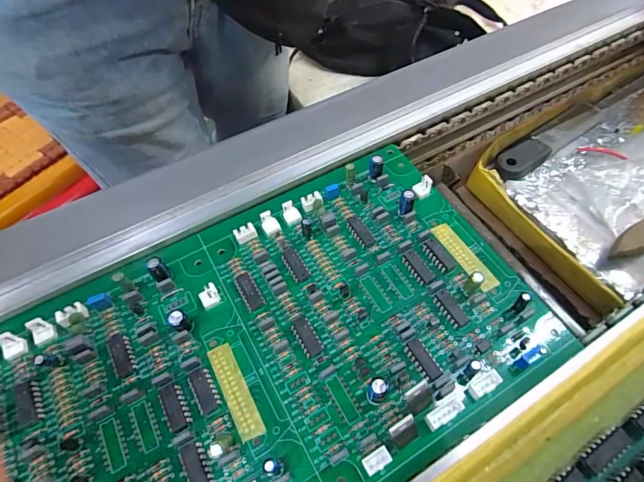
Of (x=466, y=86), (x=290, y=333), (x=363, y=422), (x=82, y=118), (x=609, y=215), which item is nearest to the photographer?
(x=363, y=422)

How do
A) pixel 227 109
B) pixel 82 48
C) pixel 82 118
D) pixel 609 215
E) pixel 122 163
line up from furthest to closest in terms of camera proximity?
pixel 227 109 > pixel 122 163 > pixel 82 118 > pixel 82 48 > pixel 609 215

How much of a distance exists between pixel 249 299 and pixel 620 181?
310mm

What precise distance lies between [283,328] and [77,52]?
0.311 metres

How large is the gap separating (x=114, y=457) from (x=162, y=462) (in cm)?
2.0

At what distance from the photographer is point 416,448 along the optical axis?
0.479ft

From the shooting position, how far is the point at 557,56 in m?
0.269

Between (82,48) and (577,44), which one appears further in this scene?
(82,48)

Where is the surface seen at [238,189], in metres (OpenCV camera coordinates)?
(-0.044, -0.027, 0.219)

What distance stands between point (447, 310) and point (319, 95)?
1.783ft

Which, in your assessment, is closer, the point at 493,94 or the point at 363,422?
the point at 363,422

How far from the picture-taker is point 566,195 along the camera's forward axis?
1.003 ft

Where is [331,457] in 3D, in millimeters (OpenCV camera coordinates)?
(4, 84, 148)

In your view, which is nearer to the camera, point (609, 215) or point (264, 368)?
point (264, 368)

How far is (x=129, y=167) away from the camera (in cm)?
47.1

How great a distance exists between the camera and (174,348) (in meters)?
0.180

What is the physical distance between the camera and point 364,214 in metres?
0.211

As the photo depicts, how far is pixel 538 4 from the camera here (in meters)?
0.760

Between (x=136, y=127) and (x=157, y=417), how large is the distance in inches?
13.50

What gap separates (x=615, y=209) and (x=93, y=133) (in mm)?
476

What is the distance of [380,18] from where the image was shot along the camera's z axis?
63.0 cm

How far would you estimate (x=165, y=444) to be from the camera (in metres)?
0.159

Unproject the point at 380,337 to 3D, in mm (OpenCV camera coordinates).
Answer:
(27, 43, 172)
